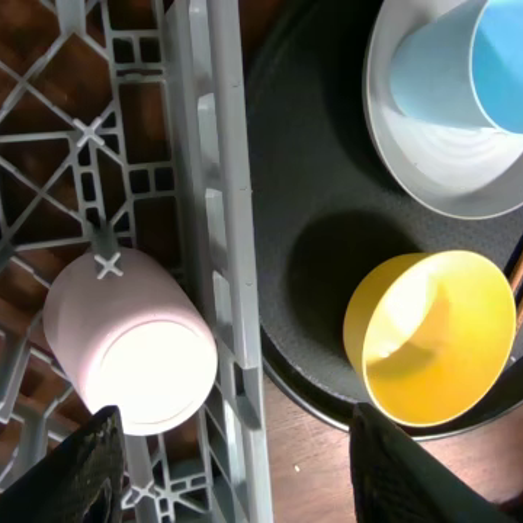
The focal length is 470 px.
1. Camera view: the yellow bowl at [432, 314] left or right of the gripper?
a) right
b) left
a
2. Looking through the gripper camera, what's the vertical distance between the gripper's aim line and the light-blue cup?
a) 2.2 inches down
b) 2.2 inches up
b
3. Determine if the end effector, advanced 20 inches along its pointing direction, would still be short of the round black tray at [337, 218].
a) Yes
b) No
b
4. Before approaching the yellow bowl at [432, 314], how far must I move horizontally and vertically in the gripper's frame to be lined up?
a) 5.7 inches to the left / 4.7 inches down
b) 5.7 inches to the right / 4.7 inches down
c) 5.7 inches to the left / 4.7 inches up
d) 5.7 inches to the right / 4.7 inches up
b
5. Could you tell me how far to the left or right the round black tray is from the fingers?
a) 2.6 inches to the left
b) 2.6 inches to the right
b
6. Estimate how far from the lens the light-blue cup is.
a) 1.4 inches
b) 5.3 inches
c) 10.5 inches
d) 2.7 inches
c
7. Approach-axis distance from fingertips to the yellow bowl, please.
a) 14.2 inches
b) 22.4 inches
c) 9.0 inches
c
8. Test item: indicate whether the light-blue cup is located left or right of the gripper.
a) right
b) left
a
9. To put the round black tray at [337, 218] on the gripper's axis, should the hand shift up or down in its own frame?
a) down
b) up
a
